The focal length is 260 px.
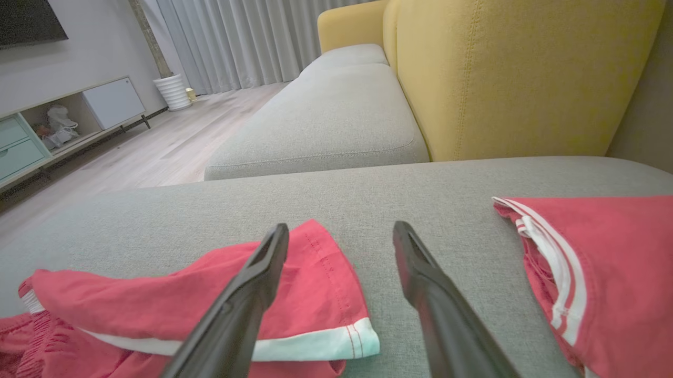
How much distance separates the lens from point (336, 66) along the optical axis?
1421 millimetres

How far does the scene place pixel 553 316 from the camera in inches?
5.99

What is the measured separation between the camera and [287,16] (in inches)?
123.94

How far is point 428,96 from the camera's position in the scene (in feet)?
1.980

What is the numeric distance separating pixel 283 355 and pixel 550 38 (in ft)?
1.743

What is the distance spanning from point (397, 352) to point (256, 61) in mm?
4066

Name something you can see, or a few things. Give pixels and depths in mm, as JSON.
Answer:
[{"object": "hem", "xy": [344, 281], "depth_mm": 196}, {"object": "yellow backrest", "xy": [515, 79], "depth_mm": 404}, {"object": "striped garment", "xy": [620, 273], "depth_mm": 165}]

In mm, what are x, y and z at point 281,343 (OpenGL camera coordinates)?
(-35, -86, -165)

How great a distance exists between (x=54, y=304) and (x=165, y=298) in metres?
0.087

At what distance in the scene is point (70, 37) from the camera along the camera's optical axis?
2.108 meters

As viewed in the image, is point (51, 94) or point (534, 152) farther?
point (51, 94)

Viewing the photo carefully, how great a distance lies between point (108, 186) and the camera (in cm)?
153.3

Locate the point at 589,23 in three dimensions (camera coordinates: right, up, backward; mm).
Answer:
(365, 269, -347)

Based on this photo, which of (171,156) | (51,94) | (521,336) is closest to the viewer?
(521,336)

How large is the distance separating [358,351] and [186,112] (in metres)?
3.493

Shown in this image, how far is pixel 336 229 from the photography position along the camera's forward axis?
0.286 metres

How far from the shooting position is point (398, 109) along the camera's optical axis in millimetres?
718

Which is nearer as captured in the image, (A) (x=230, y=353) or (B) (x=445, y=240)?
(A) (x=230, y=353)
